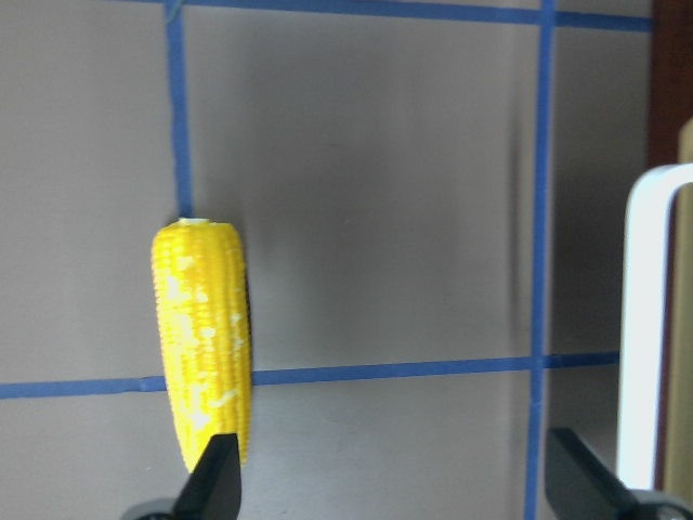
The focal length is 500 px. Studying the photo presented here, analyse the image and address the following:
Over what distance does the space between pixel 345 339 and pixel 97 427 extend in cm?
17.0

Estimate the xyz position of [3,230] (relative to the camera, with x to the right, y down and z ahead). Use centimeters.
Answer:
(-20.6, -1.9, 29.9)

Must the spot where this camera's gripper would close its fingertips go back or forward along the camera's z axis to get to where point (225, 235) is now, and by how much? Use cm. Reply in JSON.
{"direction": "forward", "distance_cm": 12.7}

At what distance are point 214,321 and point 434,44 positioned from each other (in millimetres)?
223

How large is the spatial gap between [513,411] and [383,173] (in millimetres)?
199

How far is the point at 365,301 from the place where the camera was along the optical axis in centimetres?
34.2

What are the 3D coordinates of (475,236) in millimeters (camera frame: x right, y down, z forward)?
(88, -18, 348)

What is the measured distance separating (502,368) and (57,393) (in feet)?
0.983

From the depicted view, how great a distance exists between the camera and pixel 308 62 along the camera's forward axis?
0.314 meters

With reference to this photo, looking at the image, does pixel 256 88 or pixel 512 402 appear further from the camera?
pixel 512 402

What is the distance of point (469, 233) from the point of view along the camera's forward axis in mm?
347

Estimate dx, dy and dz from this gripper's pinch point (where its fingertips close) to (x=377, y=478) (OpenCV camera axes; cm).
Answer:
(0.8, 9.8, 20.0)

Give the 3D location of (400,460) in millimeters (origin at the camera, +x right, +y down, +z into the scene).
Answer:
(36, 143, 361)

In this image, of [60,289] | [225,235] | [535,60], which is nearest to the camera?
[225,235]

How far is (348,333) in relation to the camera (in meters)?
0.343

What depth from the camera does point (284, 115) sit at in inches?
12.46

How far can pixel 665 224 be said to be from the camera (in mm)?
187

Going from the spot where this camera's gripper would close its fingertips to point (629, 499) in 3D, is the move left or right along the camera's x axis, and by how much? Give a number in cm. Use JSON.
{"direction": "right", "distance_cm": 4.9}

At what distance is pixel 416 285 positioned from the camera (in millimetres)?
346

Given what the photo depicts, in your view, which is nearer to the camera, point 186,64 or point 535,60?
point 186,64

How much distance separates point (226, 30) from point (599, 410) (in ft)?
1.230

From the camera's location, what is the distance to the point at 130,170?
30.6cm

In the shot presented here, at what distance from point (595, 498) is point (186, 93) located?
29.1cm

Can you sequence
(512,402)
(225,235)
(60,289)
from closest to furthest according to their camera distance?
1. (225,235)
2. (60,289)
3. (512,402)

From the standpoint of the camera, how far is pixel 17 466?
12.54 inches

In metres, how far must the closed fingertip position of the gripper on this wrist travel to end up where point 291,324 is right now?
0.183
